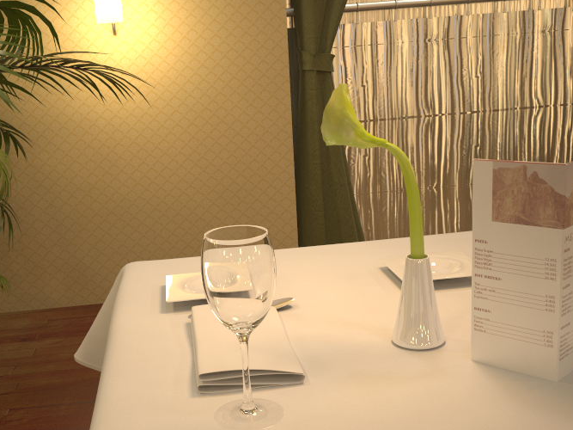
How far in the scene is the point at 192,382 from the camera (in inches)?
39.9

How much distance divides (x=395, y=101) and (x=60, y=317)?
1.98 m

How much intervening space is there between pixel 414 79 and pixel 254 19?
0.90m

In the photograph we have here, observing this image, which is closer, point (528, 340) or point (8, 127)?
point (528, 340)

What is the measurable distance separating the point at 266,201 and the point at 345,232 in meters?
0.44

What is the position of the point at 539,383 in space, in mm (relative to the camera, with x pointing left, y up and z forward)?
(-316, -210, 970)

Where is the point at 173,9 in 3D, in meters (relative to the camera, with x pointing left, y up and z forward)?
(0.52, 0.93, 3.50)

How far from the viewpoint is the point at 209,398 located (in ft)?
3.16

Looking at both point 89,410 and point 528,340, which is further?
point 89,410

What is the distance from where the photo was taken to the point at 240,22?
356 centimetres

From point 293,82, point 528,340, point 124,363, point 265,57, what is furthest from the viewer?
point 293,82

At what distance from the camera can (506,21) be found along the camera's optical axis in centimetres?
394

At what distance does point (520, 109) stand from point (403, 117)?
2.02 feet

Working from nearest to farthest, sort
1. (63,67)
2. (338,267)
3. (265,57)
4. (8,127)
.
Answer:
(338,267)
(63,67)
(8,127)
(265,57)

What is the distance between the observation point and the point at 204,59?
3566 millimetres

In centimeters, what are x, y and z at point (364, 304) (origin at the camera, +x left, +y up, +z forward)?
(-13, -15, 129)

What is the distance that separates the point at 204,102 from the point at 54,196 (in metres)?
0.84

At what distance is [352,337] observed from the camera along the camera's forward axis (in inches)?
45.1

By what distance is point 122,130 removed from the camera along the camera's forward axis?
141 inches

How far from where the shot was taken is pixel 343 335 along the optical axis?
45.4 inches

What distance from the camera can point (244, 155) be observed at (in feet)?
12.1

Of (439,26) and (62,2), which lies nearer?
(62,2)

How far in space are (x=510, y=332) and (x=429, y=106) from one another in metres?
3.07
